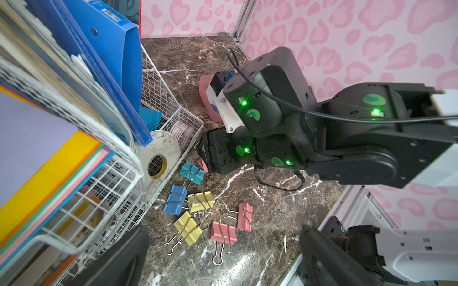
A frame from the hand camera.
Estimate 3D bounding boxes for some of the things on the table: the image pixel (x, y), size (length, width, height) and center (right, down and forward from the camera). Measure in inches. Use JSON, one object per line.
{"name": "yellow binder clip", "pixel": [186, 226], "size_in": [2.7, 1.9, 1.4], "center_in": [-3.4, 6.3, 11.6]}
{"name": "blue binder clip", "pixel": [174, 205], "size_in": [2.0, 1.3, 1.1], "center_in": [-4.2, 4.2, 12.5]}
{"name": "pink binder clip", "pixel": [224, 233], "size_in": [2.7, 2.0, 1.0], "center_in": [-0.6, 7.4, 12.5]}

